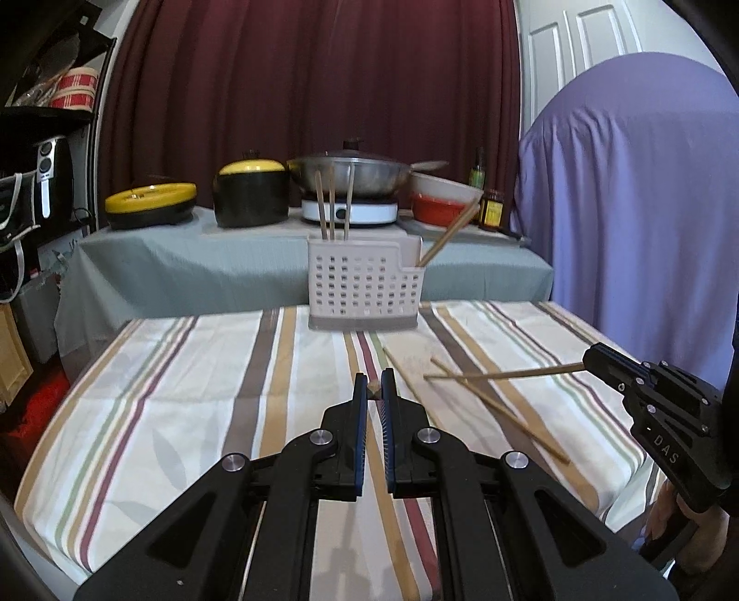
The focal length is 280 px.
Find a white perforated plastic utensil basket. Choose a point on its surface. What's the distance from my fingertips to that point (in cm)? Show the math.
Where the fingertips would meet: pixel (372, 384), depth ≈ 13.1 cm
White perforated plastic utensil basket: pixel (365, 282), depth ≈ 43.5 cm
Ahead = object depth − fingertip depth = 43.5 − 13.1 = 30.4 cm
Right of the fingertips ≈ -1.1 cm
Down from the fingertips ≈ -7.8 cm
Total distance = √(ahead² + right² + down²) = √(30.4² + (-1.1)² + (-7.8)²) = 31.4 cm
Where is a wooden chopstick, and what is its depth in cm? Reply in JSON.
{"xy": [486, 399], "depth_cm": 31.9}
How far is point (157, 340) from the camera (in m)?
0.376
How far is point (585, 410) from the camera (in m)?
0.293
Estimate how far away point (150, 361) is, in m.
0.325
